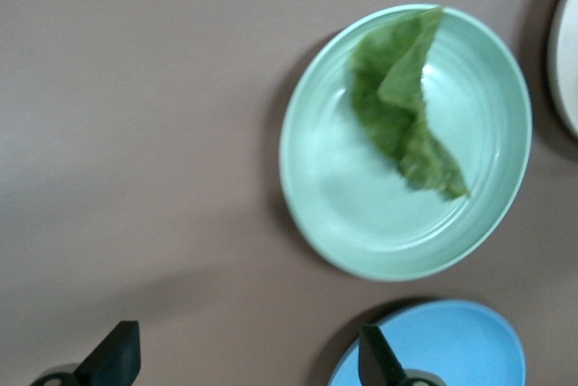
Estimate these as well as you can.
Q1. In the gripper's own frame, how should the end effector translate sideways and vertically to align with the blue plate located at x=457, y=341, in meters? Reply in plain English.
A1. The in-plane displacement from the gripper axis to the blue plate located at x=457, y=341 amounts to 0.177 meters to the right and 0.079 meters down.

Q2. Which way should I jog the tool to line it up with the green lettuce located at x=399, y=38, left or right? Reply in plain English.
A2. To reach the green lettuce located at x=399, y=38, the hand has to go right.

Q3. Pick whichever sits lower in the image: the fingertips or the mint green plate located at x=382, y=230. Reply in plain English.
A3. In the image, the fingertips appear lower than the mint green plate located at x=382, y=230.

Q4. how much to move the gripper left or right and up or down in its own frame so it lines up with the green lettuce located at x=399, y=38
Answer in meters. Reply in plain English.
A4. The in-plane displacement from the gripper axis to the green lettuce located at x=399, y=38 amounts to 0.097 meters to the right and 0.166 meters up.

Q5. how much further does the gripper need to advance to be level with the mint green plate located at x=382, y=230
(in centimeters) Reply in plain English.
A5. Measured along the approach axis, the fingertips are short of the mint green plate located at x=382, y=230 by 13.7 centimeters.

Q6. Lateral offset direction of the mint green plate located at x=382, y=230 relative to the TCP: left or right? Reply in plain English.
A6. Compared with the jaws, the mint green plate located at x=382, y=230 is off to the right.

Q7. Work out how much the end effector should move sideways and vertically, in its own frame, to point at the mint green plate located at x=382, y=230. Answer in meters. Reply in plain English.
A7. To center the mint green plate located at x=382, y=230 on the tool axis, the gripper moves 0.097 meters to the right and 0.027 meters up.

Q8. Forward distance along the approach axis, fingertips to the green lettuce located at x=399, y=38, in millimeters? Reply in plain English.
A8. In the gripper's forward direction, the gap from the tips to the green lettuce located at x=399, y=38 measures 106 millimeters.

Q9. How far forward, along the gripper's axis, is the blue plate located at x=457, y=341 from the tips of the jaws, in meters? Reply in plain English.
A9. Projected onto the approach axis, the distance from the fingertips to the blue plate located at x=457, y=341 comes to 0.165 meters.

